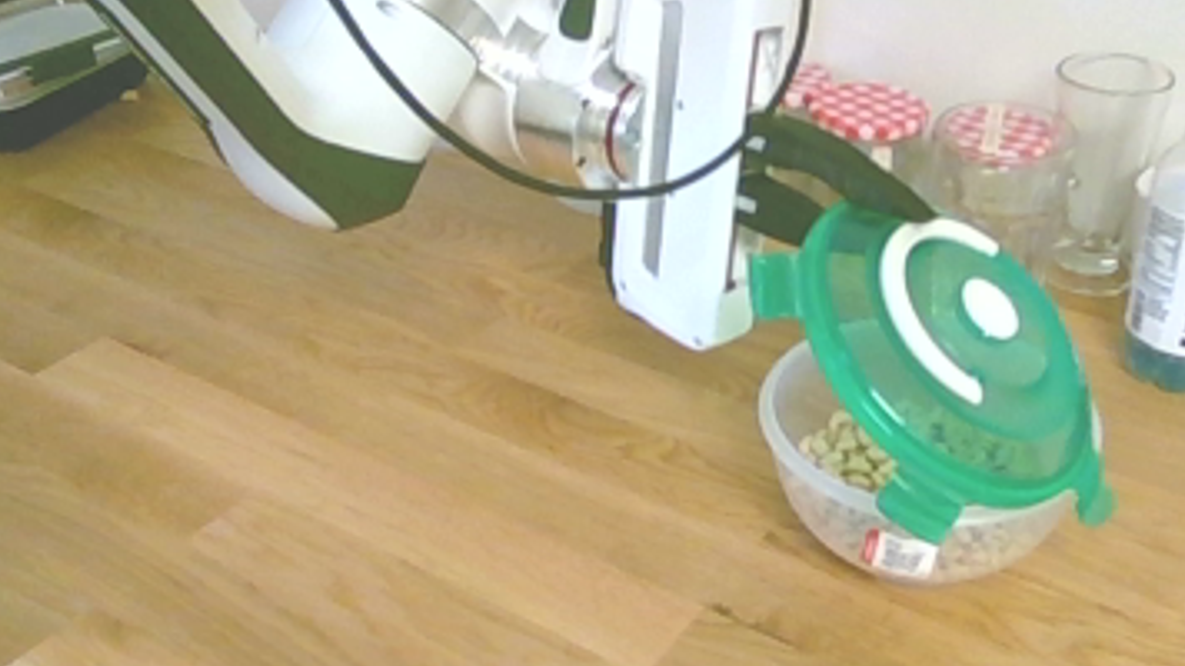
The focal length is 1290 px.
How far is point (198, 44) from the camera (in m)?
0.50
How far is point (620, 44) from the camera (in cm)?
62.2
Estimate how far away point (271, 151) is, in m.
0.57
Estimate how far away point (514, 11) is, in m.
0.65
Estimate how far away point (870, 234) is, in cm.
57.3
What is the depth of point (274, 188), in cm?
60.0
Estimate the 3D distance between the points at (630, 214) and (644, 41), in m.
0.09
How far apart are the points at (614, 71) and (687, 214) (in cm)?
8.1
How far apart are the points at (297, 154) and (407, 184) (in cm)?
6.8
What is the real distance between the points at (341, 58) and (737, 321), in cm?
23.2
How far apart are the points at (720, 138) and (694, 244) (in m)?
0.06
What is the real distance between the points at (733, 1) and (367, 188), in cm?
19.3
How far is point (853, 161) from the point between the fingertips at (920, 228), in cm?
4.5
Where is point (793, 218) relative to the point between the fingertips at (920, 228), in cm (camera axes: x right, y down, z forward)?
-5.4, -0.6, 3.1
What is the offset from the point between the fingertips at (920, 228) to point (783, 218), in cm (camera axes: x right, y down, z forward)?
-5.9, -0.6, 3.5
